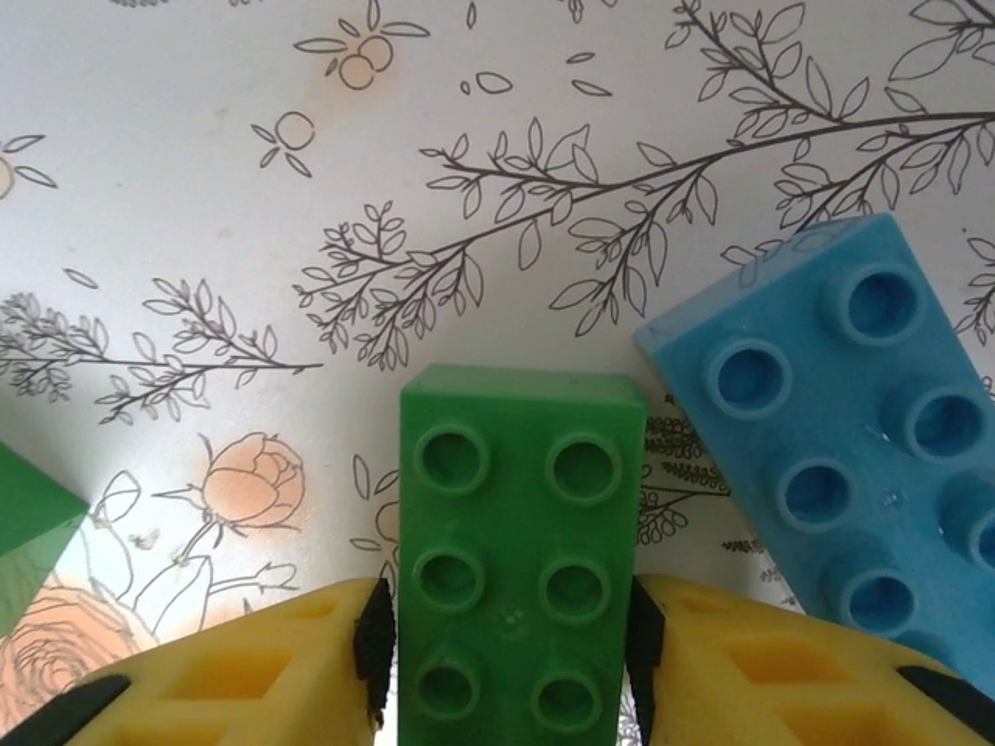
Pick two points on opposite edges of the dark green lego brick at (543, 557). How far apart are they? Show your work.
Actual size: about 3.2 cm
Endpoints: (402, 555), (633, 559)
Size in pixels = sqrt((633 - 402)^2 + (559 - 555)^2) = 231 px
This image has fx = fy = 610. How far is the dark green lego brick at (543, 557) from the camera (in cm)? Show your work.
Distance = focal length * actual size / size in pixels = 610 * 3.2 / 231 = 8.5 cm
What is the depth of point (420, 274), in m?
0.094
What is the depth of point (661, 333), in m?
0.081
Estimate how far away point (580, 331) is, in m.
0.093
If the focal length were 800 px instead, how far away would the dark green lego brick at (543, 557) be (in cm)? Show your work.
Distance = focal length * actual size / size in pixels = 800 * 3.2 / 231 = 11.1 cm
